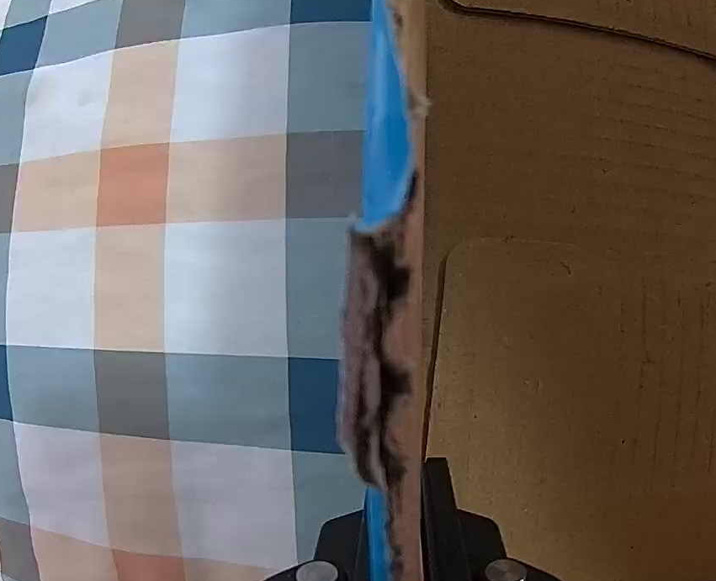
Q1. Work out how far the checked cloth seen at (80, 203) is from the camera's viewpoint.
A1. I'd say 0.175 metres.

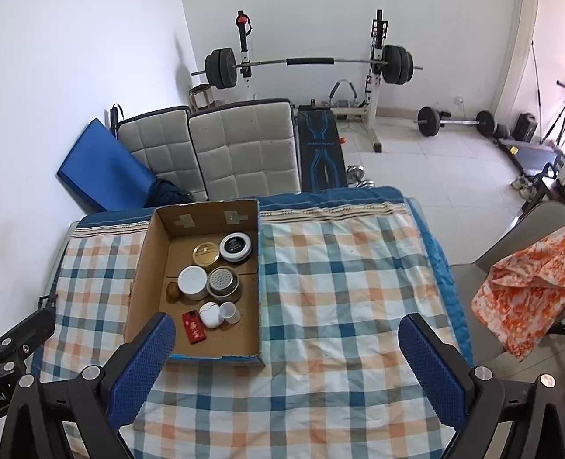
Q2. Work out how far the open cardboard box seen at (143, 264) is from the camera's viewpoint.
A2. I'd say 0.512 metres.

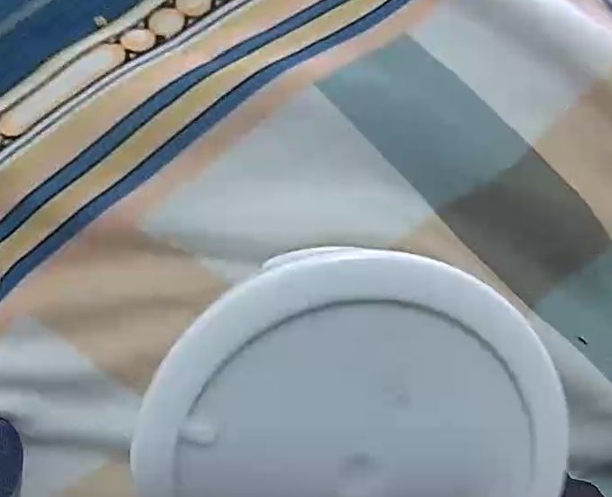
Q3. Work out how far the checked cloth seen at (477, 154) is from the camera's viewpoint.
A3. I'd say 0.104 metres.

